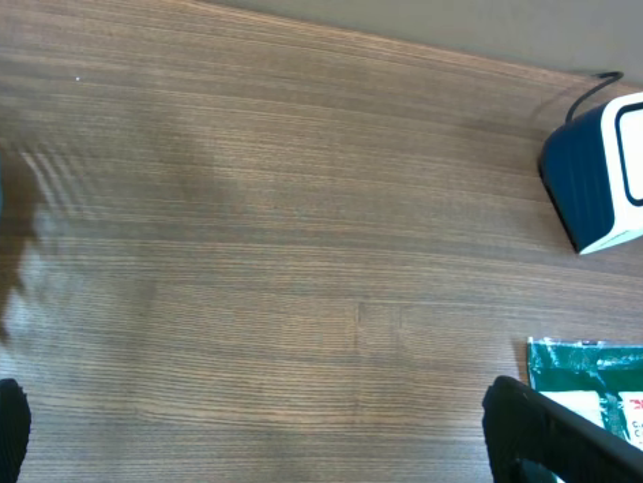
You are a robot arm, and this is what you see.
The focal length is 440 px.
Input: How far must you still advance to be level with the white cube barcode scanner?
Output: 28.0 cm
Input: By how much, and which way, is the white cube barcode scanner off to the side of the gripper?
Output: Right: 29.0 cm
